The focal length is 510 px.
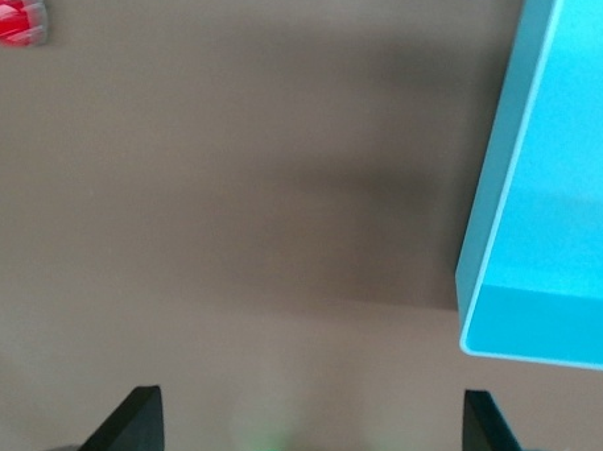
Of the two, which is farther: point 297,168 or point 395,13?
point 297,168

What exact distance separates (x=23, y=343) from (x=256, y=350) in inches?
10.77

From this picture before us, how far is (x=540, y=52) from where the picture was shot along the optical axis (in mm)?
322

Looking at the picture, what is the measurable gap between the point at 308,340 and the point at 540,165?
0.31m

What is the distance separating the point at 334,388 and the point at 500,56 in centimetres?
40.7

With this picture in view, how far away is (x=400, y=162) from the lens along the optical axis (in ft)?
1.53

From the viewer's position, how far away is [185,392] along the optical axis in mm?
634

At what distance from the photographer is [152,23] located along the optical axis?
1.430 ft

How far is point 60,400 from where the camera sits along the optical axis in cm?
66.3

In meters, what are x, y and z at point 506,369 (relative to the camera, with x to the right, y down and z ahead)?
(0.233, 0.165, 0.563)

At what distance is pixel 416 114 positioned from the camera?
44.2 centimetres

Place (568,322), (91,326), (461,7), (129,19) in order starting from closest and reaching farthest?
(461,7) → (129,19) → (568,322) → (91,326)

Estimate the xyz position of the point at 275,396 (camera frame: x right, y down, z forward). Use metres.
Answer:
(-0.030, 0.205, 0.621)

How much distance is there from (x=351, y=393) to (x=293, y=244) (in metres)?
0.21

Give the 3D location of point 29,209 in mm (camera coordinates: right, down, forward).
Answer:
(-270, -17, 536)

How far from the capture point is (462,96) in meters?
0.43

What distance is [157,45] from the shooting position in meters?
0.44

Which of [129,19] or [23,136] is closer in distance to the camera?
[129,19]

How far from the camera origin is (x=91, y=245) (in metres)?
0.55

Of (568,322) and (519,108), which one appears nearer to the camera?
(519,108)

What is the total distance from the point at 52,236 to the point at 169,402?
247mm

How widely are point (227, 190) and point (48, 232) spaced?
198 mm

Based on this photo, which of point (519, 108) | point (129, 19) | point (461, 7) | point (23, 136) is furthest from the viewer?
point (23, 136)
